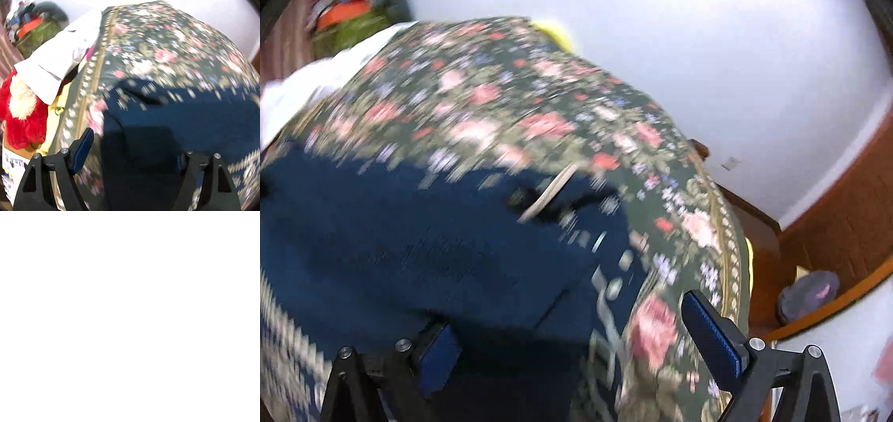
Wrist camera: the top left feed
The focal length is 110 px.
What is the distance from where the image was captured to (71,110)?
0.16m

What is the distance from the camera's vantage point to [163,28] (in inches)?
10.30

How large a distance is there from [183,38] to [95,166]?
39.9 centimetres

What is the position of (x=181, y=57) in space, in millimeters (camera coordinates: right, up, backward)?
(137, 127, -239)

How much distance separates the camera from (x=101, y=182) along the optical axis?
118 millimetres

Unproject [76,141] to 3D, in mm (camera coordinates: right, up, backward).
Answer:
(-47, -32, -82)

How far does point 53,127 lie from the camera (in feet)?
0.66

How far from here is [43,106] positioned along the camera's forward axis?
0.21 metres

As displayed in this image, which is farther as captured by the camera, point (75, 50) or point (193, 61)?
point (75, 50)

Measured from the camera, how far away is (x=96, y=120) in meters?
0.16

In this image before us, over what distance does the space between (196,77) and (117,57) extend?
176 millimetres

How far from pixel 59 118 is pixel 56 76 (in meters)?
0.13

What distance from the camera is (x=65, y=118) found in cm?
15.4

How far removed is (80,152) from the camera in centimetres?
7.2

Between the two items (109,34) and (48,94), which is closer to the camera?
(48,94)

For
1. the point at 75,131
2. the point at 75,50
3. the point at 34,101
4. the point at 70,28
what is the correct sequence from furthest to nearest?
the point at 70,28
the point at 75,50
the point at 34,101
the point at 75,131

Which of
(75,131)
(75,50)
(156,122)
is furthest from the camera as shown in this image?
(75,50)

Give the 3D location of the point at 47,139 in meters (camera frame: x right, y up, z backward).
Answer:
(-0.201, -0.086, -0.196)

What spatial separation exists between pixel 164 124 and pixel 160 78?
98 mm

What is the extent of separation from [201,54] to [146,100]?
0.836ft

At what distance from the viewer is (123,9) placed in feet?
1.01

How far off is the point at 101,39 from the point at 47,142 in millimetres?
318
